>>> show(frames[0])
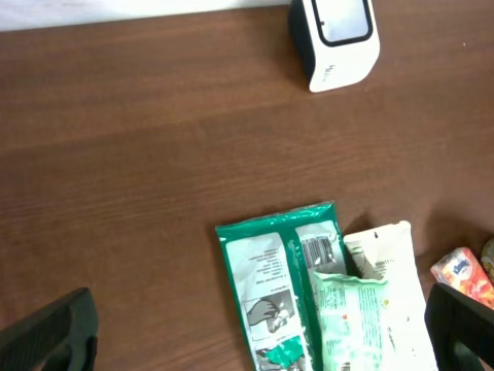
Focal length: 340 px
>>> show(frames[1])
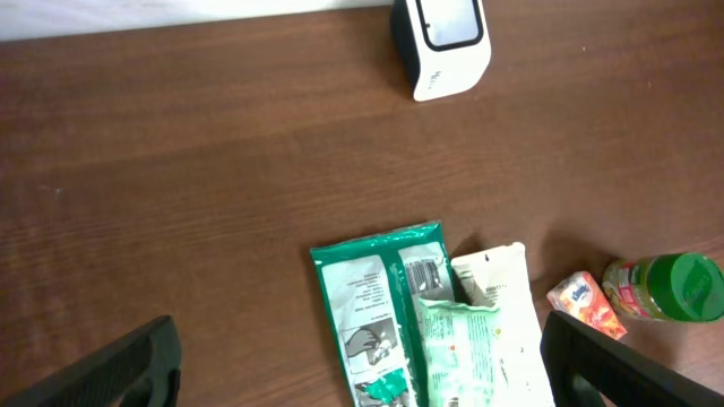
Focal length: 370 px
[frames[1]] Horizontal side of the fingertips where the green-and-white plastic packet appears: right
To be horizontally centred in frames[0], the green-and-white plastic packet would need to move left.
